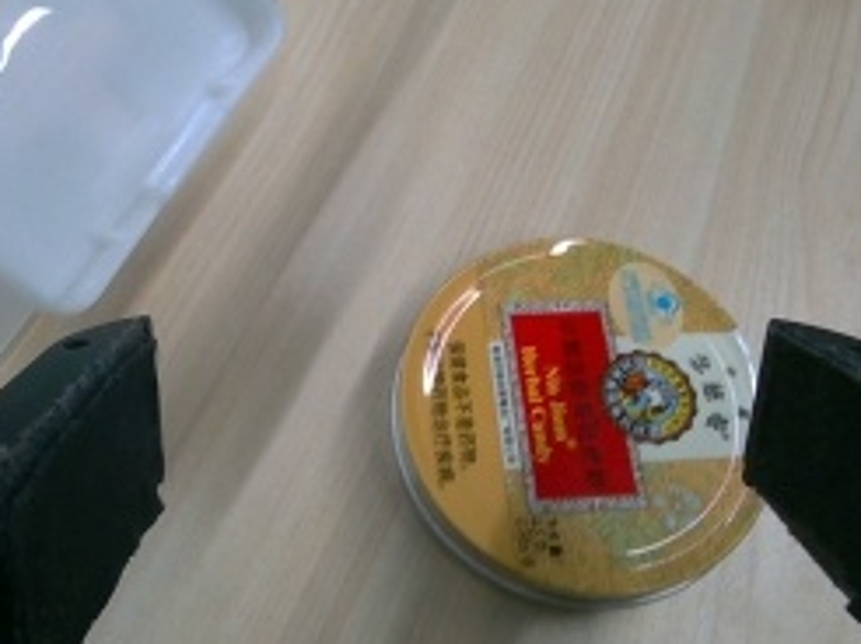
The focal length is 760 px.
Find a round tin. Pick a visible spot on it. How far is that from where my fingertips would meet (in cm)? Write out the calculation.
Where the fingertips would meet: at (453, 362), depth: about 11.4 cm
Round tin: at (575, 386), depth: about 14.2 cm
Ahead = object depth - fingertip depth = 14.2 - 11.4 = 2.8 cm
Right of the fingertips: about 2.5 cm
Down from the fingertips: about 0.6 cm
Total distance = sqrt(ahead^2 + right^2 + down^2) = sqrt(2.8^2 + 2.5^2 + 0.6^2) = 3.8 cm
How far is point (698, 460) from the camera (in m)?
0.136
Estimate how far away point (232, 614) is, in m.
0.143
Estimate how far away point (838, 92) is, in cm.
21.3
